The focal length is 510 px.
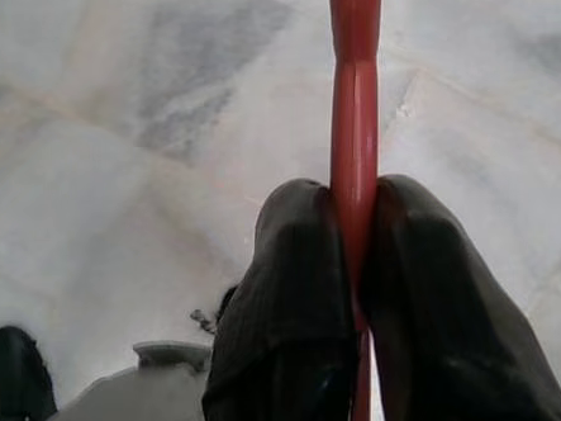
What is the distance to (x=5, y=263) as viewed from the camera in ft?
2.201

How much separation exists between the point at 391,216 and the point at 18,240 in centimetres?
69.4

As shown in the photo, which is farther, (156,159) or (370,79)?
(156,159)

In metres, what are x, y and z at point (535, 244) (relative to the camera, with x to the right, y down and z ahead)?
(0.324, 0.042, 0.647)

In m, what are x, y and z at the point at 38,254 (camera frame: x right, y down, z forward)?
(-0.312, 0.056, 0.669)

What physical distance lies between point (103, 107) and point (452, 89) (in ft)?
1.492

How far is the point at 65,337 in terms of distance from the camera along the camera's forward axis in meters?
0.662

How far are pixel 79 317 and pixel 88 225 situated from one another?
11.9 centimetres

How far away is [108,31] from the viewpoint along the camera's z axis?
0.679m

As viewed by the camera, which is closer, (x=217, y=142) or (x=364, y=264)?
(x=364, y=264)

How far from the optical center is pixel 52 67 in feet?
2.230

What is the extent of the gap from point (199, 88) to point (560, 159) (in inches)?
18.57

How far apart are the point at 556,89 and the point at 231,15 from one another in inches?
16.97

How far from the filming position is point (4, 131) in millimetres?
678

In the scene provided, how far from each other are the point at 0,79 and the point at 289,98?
38.6 cm

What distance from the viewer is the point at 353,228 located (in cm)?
8.3

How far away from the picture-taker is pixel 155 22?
67.7 centimetres

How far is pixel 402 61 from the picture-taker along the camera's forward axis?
65.9 centimetres

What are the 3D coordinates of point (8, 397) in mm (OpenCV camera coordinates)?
(-315, 217, 601)

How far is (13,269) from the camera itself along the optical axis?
2.199 feet

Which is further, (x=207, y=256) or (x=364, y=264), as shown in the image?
(x=207, y=256)
